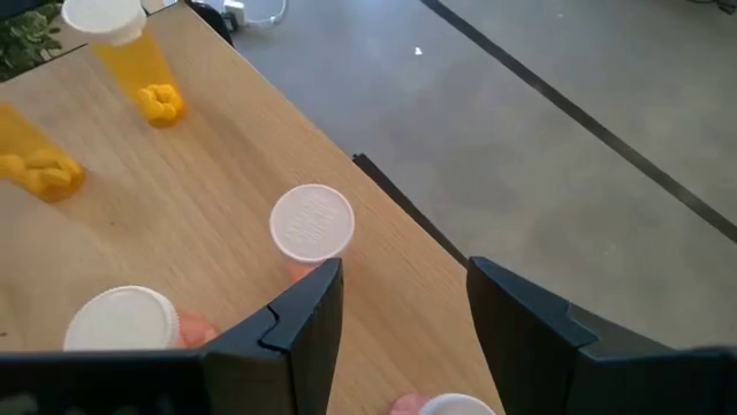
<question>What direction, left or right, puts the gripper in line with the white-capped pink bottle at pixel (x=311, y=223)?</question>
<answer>Left for the white-capped pink bottle at pixel (x=311, y=223).</answer>
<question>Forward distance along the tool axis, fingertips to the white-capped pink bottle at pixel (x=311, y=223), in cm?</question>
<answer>1 centimetre from the fingertips.</answer>
